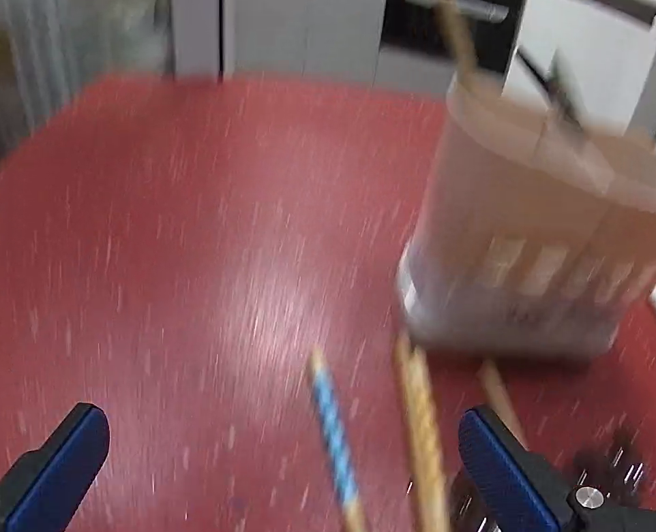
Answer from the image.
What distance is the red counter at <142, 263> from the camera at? Depth: 0.240 metres.
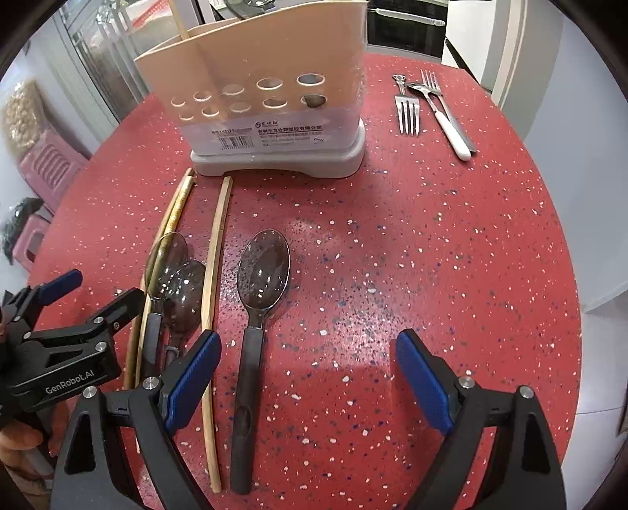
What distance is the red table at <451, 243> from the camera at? Depth: 0.143 metres.
